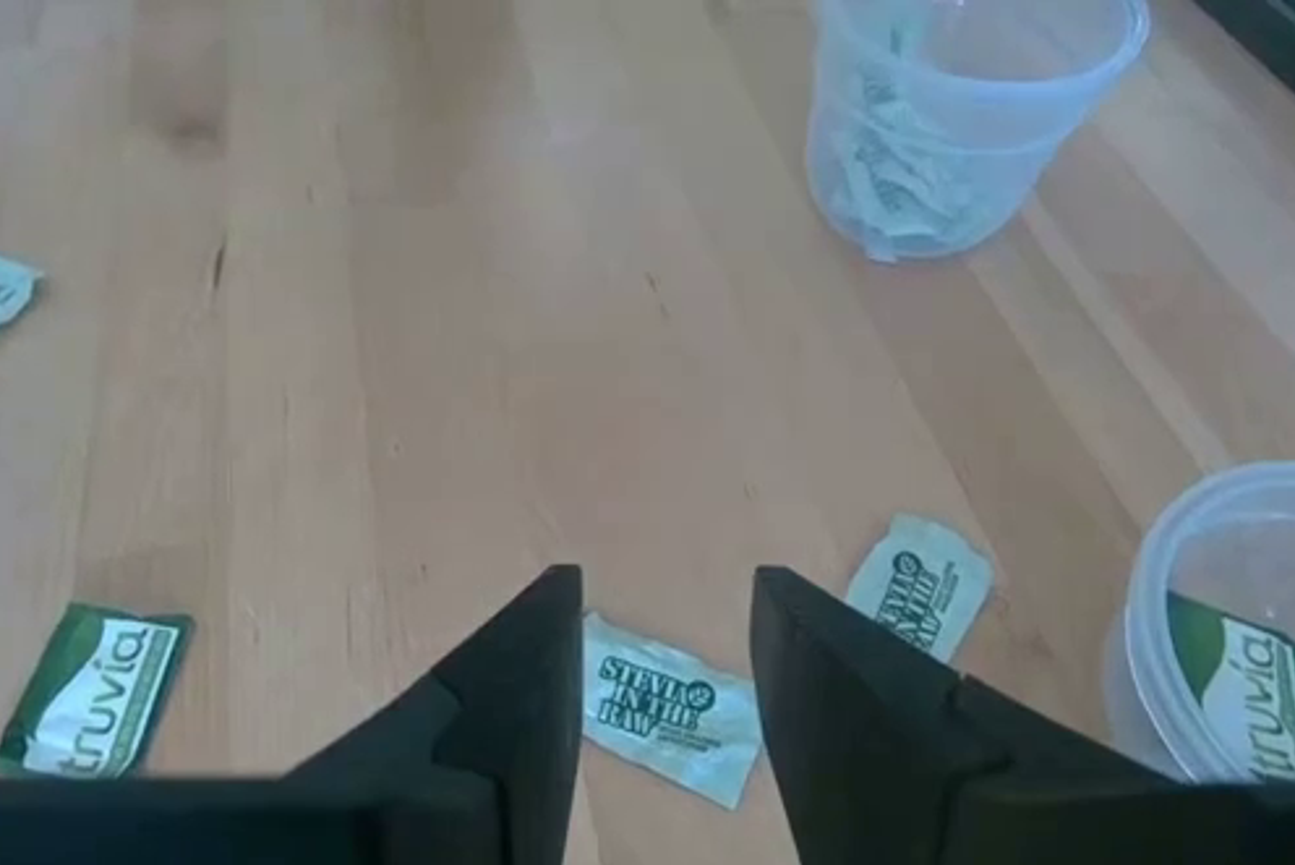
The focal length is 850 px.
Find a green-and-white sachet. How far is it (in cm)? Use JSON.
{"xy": [920, 586], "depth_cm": 25.3}
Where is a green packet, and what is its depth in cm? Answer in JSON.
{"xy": [90, 704], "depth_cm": 23.8}
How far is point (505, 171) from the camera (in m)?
0.362
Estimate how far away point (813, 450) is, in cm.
28.3
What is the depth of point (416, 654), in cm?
24.7
